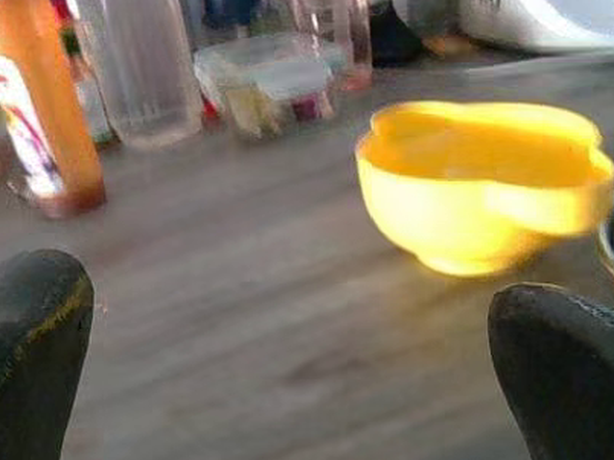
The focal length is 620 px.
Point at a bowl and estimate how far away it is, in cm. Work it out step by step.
Position in the image: (474, 185)
Edge pixels: (361, 188), (613, 188)
Apparent span = 613 − 361 = 252 px
Real span ≈ 10.8 cm
Distance = focal length × real span / apparent span = 620 × 10.8 / 252 = 26.6 cm
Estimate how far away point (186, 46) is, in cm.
55.6
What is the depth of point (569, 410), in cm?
8.0
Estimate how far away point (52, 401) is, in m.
0.081
